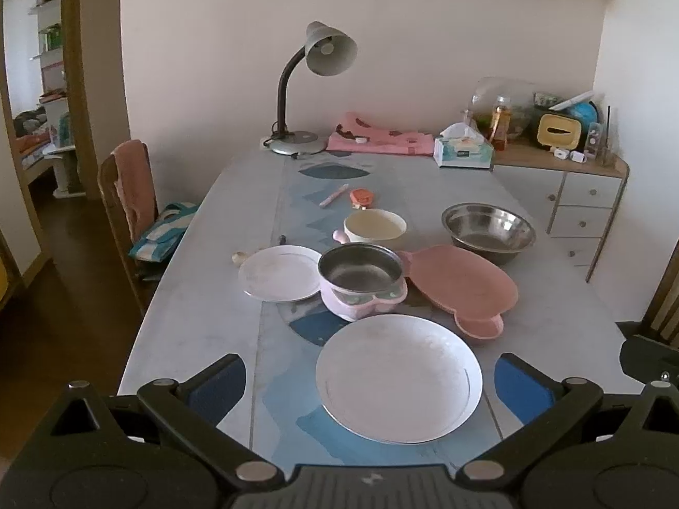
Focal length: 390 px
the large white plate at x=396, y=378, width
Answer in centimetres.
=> ~20.3 cm
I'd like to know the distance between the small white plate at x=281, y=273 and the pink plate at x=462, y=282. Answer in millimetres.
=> ~313 mm
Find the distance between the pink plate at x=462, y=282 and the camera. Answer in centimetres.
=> ~64.9 cm
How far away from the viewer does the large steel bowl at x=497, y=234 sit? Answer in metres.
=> ~0.792 m
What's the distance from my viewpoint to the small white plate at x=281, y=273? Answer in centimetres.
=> ~66.5 cm
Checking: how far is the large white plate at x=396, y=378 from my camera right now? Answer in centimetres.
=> ~49.7 cm
